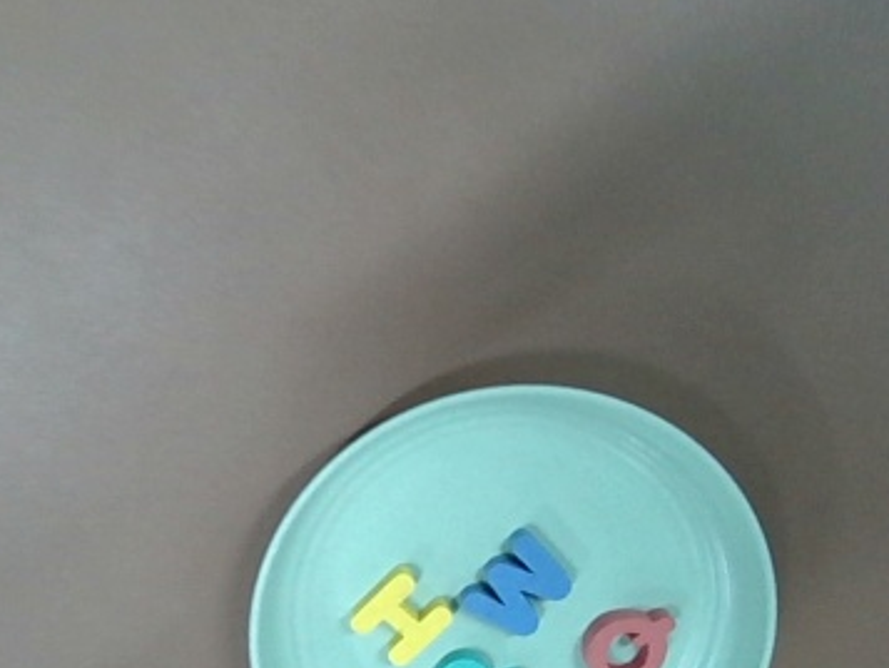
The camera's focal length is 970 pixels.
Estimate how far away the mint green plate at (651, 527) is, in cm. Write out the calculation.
Physical size ≈ 19.8 cm
Edges: (252, 650), (774, 586)
Size in pixels = sqrt((774 - 252)^2 + (650 - 586)^2) = 526 px
Depth = focal length * physical size / size in pixels = 970 * 19.8 / 526 = 36.5 cm
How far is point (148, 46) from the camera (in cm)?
33.0
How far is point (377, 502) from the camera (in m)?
0.374
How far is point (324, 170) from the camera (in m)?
0.344
